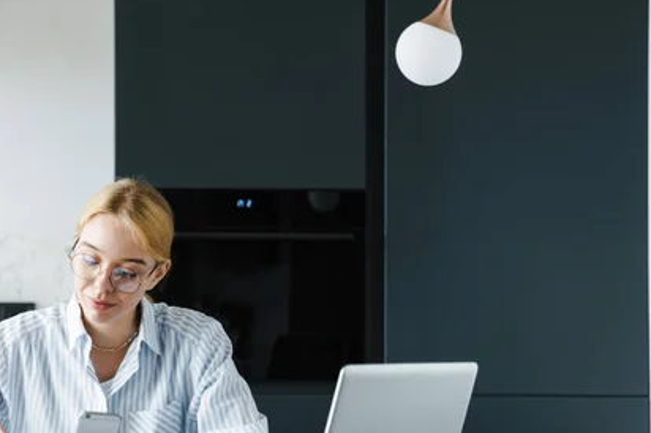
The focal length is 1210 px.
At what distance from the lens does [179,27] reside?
11.9 ft

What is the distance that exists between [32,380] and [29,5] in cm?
224

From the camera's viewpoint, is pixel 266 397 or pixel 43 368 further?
pixel 266 397

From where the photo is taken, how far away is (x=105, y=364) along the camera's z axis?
89.0 inches

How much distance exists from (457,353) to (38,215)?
1.53 m

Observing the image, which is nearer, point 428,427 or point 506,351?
point 428,427

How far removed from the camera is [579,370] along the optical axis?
361 centimetres

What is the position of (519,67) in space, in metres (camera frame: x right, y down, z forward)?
(0.58, -0.45, 3.66)

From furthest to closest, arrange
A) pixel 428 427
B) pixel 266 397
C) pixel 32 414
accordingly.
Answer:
pixel 266 397, pixel 32 414, pixel 428 427

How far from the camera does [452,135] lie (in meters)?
3.63

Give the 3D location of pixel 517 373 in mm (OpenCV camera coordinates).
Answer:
(571, 468, 3602)

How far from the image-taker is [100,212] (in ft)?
7.28

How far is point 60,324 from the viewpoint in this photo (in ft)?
7.48

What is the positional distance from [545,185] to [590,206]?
0.48ft

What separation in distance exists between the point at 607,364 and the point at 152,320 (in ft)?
5.78

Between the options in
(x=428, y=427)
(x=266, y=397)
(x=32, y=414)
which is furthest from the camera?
(x=266, y=397)

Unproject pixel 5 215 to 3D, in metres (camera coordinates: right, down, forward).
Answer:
(-1.09, 0.00, 4.15)

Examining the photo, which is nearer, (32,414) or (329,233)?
(32,414)

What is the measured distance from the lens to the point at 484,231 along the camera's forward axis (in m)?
3.63

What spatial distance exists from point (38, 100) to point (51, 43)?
0.20 metres

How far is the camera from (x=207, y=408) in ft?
7.29

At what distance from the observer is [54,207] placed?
13.6ft

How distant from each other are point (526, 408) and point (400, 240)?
2.05 ft
